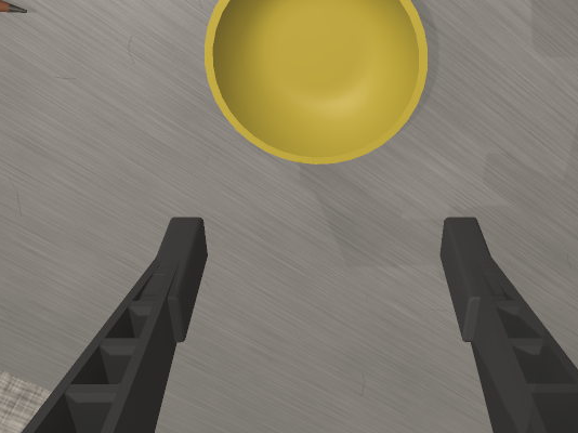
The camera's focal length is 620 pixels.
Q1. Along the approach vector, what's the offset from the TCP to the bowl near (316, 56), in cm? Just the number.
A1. 9.3

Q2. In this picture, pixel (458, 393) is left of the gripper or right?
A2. right

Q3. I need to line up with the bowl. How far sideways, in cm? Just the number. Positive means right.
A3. -0.3

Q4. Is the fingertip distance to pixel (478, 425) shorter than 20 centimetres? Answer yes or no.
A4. No

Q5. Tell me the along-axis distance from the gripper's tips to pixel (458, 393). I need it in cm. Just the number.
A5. 9.9

